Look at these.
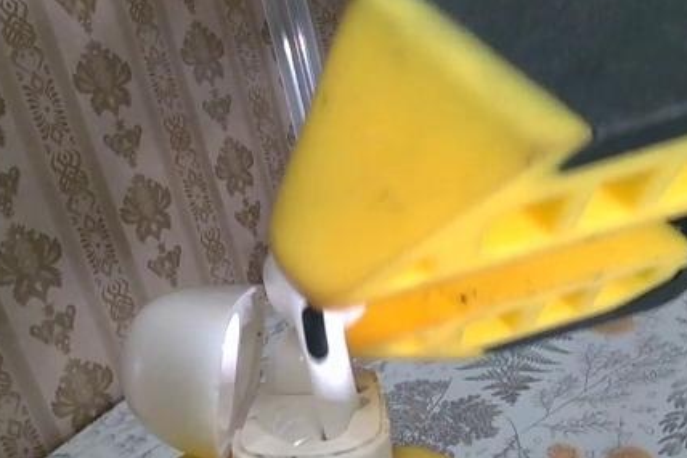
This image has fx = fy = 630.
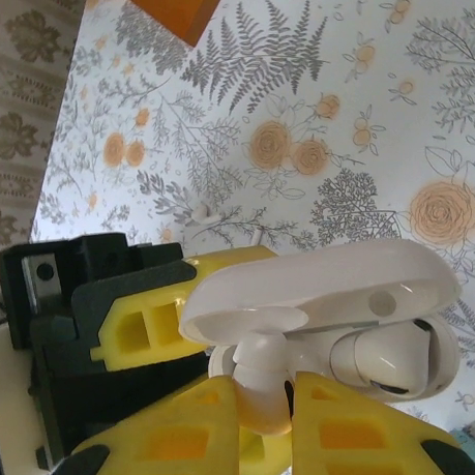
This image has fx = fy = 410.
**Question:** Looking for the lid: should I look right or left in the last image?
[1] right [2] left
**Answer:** [1] right

